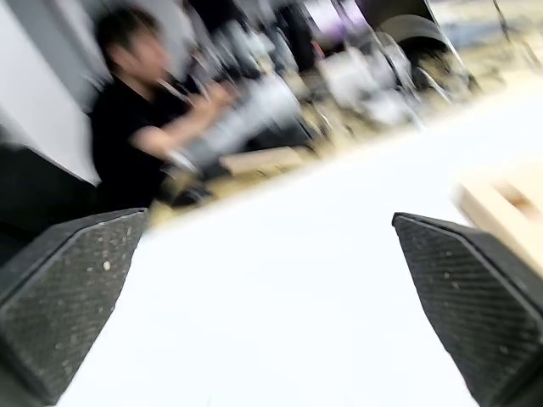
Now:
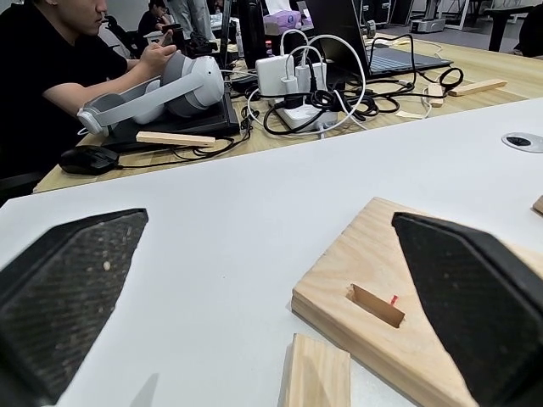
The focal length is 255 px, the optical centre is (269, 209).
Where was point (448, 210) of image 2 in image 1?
out of view
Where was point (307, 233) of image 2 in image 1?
hidden
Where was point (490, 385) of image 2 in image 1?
on the gripper
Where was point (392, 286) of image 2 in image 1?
out of view
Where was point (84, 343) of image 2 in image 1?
on the gripper
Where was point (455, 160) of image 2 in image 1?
out of view
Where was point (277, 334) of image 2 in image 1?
hidden
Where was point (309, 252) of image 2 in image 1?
hidden
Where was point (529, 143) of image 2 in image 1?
out of view
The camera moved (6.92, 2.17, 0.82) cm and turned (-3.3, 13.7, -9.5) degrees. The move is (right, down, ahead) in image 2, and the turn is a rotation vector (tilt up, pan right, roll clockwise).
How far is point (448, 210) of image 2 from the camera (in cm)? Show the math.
Match in image 1: out of view, so can't triangulate
Depth ~ 26.5 cm
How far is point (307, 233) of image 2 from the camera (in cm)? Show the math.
Match in image 1: hidden, so can't triangulate
Depth ~ 26.2 cm
